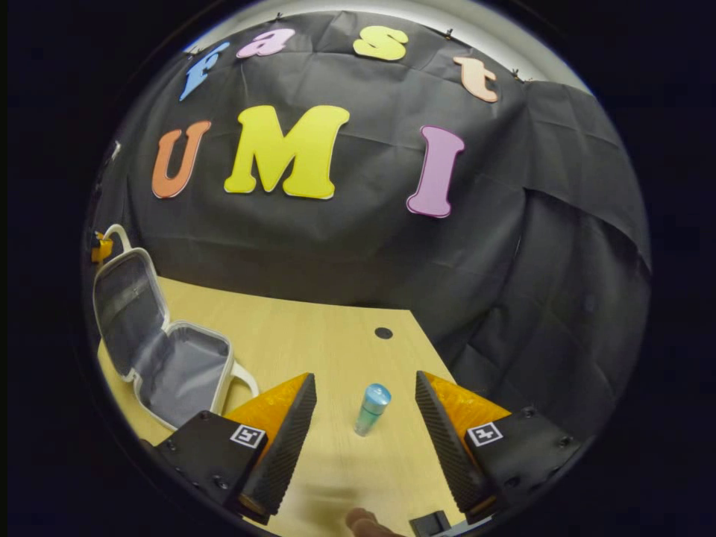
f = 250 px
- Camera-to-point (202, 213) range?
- 68.4 cm.
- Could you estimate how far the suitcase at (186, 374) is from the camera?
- 36.2 cm.
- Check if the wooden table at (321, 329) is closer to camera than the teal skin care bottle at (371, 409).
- No.
